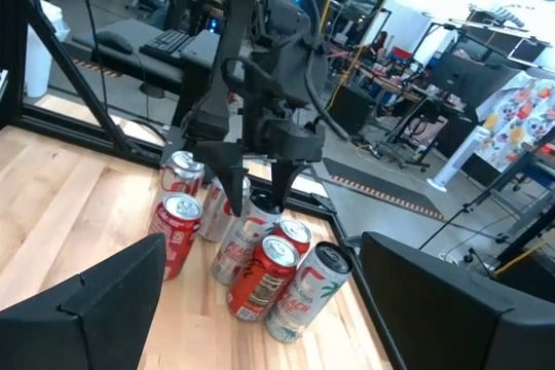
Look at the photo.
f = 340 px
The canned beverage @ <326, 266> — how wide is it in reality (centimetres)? Roughly 5.1 centimetres.
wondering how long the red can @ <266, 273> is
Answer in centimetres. Roughly 12.8 centimetres.
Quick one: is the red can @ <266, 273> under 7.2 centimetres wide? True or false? True.
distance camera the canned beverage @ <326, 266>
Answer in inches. Roughly 16.1 inches.
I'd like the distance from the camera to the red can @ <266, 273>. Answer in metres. Roughly 0.432 metres.
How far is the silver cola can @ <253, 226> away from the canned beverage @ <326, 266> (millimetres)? Roughly 111 millimetres.
